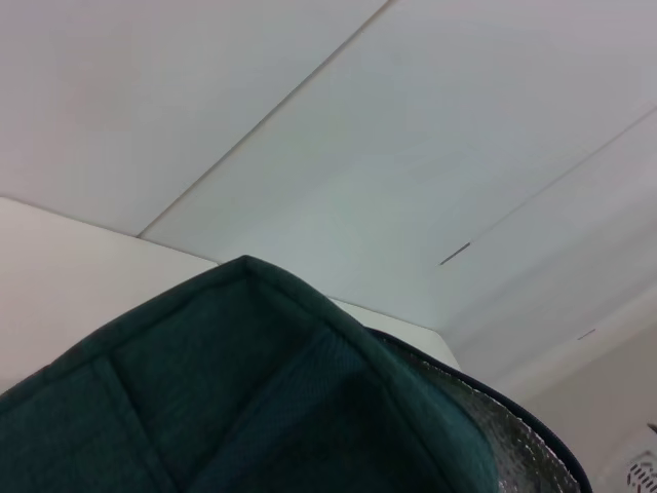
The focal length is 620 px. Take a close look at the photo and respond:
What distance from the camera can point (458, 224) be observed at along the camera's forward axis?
659 millimetres

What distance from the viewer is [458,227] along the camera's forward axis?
0.663 meters

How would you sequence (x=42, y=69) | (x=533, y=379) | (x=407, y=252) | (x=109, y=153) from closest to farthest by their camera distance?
(x=42, y=69) → (x=109, y=153) → (x=407, y=252) → (x=533, y=379)

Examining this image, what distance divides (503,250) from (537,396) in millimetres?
859

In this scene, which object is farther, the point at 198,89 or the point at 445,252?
the point at 445,252

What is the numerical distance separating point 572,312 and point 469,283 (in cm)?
36.5

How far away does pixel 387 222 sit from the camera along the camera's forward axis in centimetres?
60.1

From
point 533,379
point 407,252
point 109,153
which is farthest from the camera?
point 533,379

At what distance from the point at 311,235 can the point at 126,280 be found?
18.6cm

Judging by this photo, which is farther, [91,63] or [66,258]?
[66,258]

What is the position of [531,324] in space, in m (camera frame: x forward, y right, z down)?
(1.039, 0.346, 0.124)

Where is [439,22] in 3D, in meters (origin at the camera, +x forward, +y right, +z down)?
(0.410, 0.077, -0.148)

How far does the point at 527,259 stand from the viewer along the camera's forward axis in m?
0.809

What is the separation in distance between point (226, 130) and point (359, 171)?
0.135 m

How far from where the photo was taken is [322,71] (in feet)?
1.329

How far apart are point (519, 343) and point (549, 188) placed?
519mm

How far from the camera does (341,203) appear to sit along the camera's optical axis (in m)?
0.544

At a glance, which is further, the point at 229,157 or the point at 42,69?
the point at 229,157

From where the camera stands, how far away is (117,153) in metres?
0.399

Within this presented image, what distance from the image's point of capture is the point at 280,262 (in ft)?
1.953

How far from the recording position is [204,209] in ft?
1.569

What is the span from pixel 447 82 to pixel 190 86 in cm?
19.2

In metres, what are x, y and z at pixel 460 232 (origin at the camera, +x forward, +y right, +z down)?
(0.675, 0.149, -0.018)
